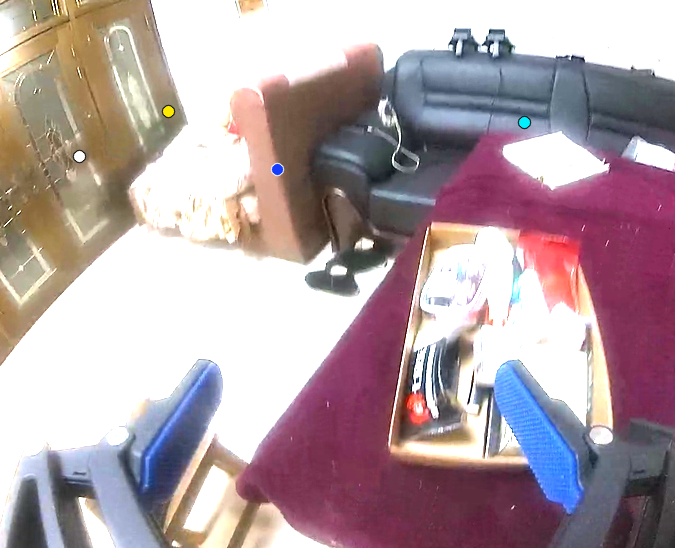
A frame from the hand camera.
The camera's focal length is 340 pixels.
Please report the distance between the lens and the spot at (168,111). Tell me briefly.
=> I'd say 2.70 m.
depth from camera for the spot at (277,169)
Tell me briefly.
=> It's about 1.36 m away.
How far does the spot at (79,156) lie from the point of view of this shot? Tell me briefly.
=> Estimated at 2.09 m.
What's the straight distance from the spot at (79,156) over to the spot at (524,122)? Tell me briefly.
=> The distance is about 3.09 m.
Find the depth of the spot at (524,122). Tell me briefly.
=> That's 1.29 m.
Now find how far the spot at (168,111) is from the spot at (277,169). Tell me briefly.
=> About 2.20 m.
